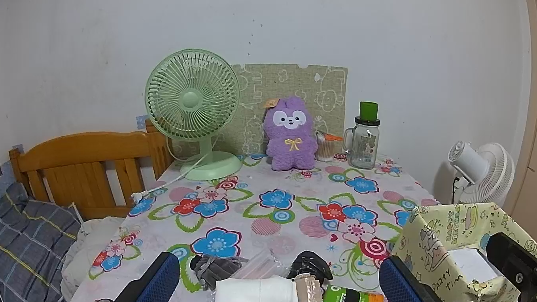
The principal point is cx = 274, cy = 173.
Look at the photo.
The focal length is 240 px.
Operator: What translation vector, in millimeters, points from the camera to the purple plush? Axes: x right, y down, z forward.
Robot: (31, -135, 636)
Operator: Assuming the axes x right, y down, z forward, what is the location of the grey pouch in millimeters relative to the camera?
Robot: (-80, 107, 300)
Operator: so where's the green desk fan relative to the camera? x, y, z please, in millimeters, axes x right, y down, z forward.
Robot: (-184, -153, 490)
